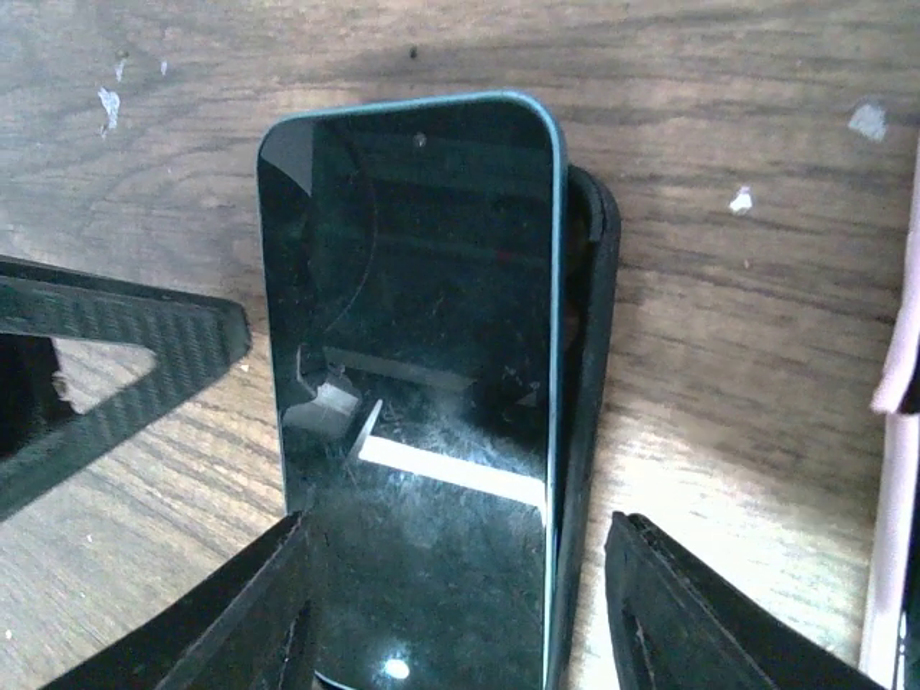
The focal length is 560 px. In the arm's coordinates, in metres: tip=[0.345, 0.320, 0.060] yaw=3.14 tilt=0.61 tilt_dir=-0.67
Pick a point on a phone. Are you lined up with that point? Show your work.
Phone: pixel (413, 247)
Spot straight below the gripper: (520, 505)
Gap right in the picture ≈ -0.020 m
Gap up in the picture ≈ 0.053 m
Picture right, in the arm's axes = (cos(yaw), sin(yaw)) = (cos(3.14), sin(3.14)) = (-1.000, 0.002)
Picture up, in the arm's axes = (-sin(yaw), cos(yaw)) = (-0.002, -1.000)
Move = gap right × picture right + gap up × picture up = -0.020 × (-1.000, 0.002) + 0.053 × (-0.002, -1.000) = (0.020, -0.053) m
New position = tip + move = (0.345, 0.320) + (0.020, -0.053) = (0.365, 0.267) m
Length of the move = √(0.020² + (-0.053)²) = 0.057 m
Lined up (within 0.02 m)? 0.057 ≥ 0.02, so no
